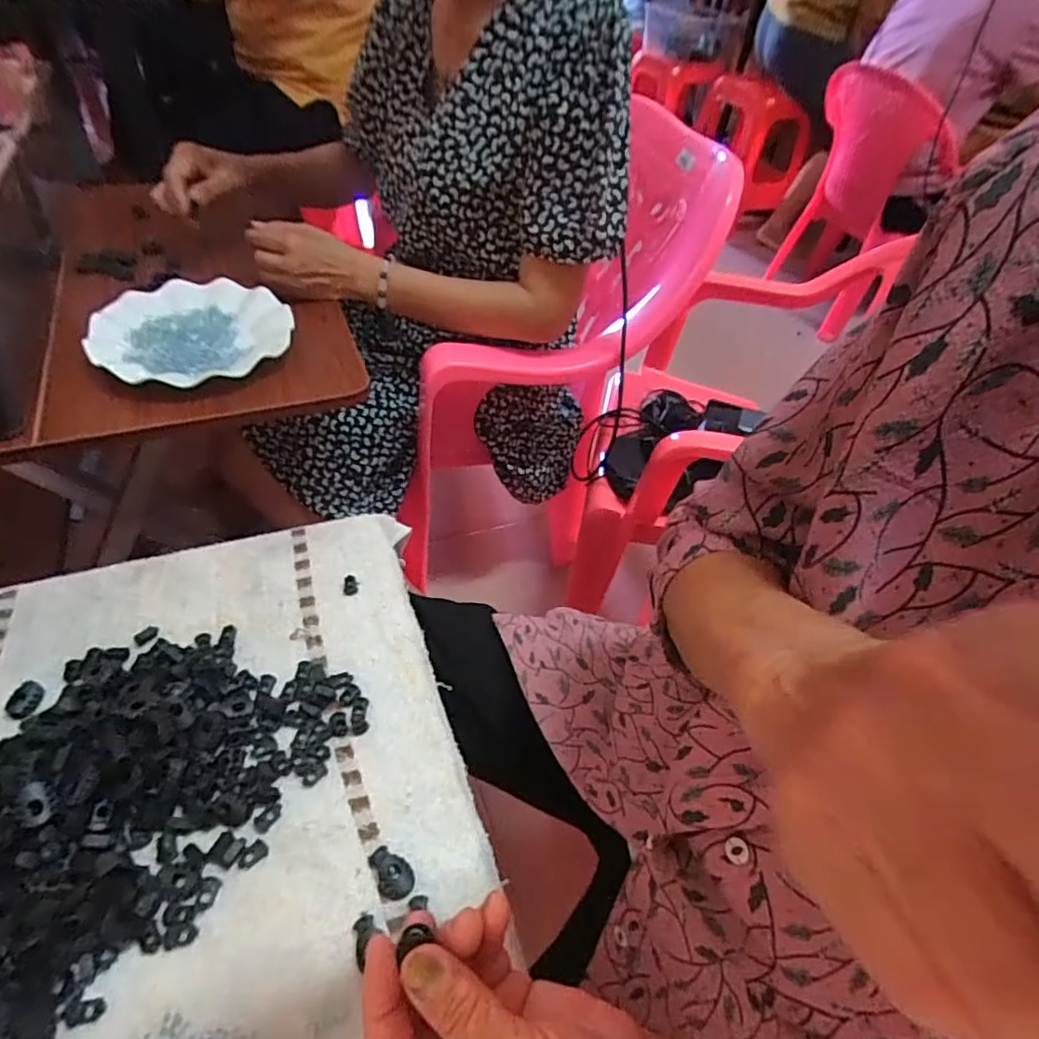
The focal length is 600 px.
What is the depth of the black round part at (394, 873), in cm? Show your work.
Opposite edges: (382, 845), (401, 900)
True size ≈ 3.2 cm
Size in pixels = √((401 - 382)² + (900 - 845)²) = 58 px
Depth = focal length · true size / size in pixels = 600 · 3.2 / 58 = 33.1 cm
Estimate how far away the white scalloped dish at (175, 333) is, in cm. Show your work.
Opposite edges: (83, 337), (294, 331)
True size ≈ 21.5 cm
Size in pixels = √((294 - 83)² + (337 - 331)²) = 211 px
Depth = focal length · true size / size in pixels = 600 · 21.5 / 211 = 61.1 cm
